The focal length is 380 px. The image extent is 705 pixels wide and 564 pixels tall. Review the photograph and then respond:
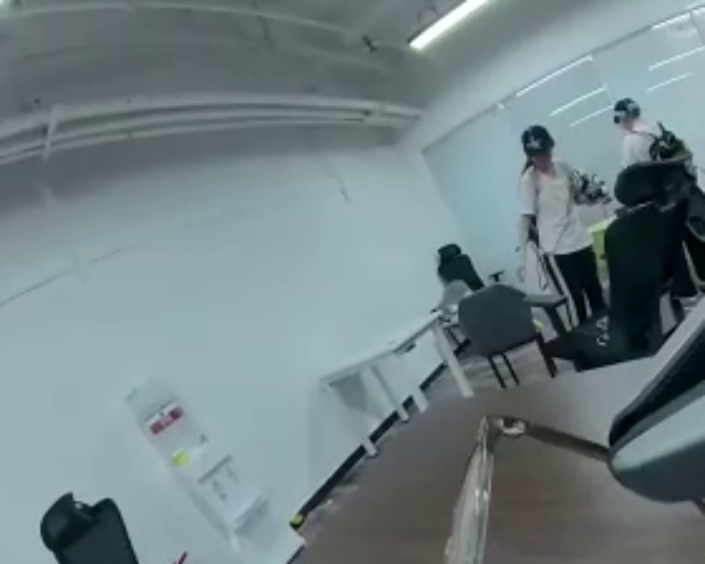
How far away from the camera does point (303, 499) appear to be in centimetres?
230.4

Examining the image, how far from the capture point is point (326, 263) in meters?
3.326

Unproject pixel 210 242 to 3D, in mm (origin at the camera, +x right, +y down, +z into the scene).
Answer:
(-967, -288, 2753)

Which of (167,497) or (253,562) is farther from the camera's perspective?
(167,497)

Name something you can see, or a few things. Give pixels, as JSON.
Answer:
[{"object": "glasses", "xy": [467, 509]}]

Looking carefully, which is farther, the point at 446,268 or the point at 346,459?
the point at 446,268

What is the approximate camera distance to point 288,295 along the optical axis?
2.966 m

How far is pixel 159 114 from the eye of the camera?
236.8 cm

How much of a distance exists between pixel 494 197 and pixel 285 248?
8.023 ft

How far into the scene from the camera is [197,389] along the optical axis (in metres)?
2.267

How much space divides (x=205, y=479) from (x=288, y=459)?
0.670 m

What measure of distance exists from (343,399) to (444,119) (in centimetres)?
330.5

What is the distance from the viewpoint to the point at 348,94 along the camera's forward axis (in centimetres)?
407.4

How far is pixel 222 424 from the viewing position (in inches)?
88.73

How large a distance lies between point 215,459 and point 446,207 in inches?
148.52

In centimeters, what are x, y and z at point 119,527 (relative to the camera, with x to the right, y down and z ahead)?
(-96.7, 85.5, 124.1)

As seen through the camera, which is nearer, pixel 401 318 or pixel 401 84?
pixel 401 318

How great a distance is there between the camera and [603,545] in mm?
261
